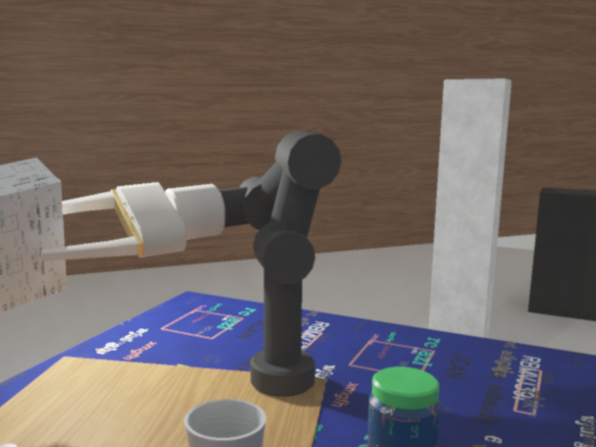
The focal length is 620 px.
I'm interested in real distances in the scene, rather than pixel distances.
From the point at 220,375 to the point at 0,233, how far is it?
353mm

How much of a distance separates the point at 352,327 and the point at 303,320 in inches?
3.40

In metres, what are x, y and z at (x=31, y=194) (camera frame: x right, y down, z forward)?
(-0.289, -0.032, 0.663)

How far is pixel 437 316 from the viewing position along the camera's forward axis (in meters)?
2.450

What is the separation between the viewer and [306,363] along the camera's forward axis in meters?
0.818

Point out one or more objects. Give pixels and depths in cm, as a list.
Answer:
- box (13, 232): 67.0 cm

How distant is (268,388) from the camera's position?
794 mm

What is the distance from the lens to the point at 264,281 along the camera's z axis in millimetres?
798

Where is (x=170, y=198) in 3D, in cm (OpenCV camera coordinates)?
(-16.4, -3.1, 79.0)

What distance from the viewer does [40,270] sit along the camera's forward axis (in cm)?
72.2

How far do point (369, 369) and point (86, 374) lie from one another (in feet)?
1.312

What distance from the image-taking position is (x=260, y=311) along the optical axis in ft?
3.683

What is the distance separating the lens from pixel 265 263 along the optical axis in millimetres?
759

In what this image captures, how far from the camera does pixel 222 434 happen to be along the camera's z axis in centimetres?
58.3
